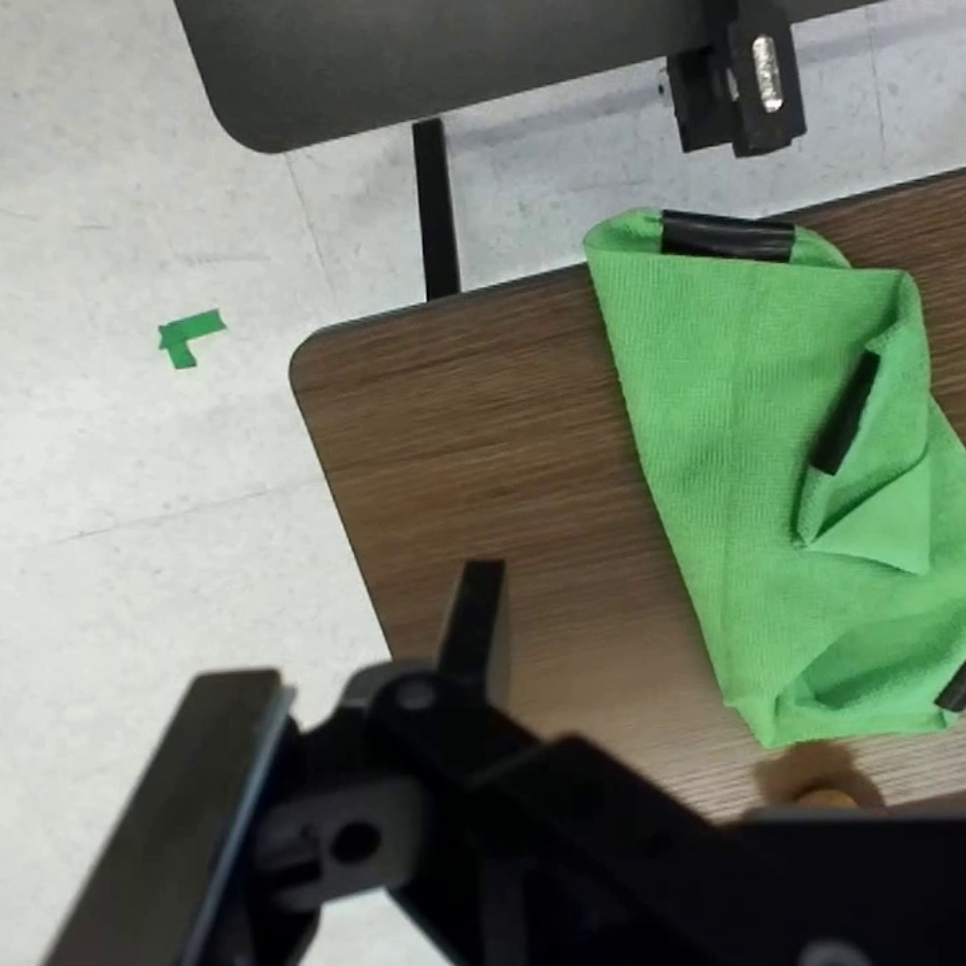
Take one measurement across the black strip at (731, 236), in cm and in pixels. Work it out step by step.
True size ≈ 4.7 cm
Opposite edges: (662, 232), (793, 241)
Size in pixels = sqrt((793 - 662)^2 + (241 - 232)^2) = 131 px
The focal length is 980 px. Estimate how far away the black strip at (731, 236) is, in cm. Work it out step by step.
Distance from the camera = focal length * true size / size in pixels = 980 * 4.7 / 131 = 35.2 cm
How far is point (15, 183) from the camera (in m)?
1.017
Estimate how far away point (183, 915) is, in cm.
8.0
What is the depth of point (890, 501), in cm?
37.4
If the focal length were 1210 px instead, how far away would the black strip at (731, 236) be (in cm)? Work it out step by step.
Distance from the camera = focal length * true size / size in pixels = 1210 * 4.7 / 131 = 43.4 cm
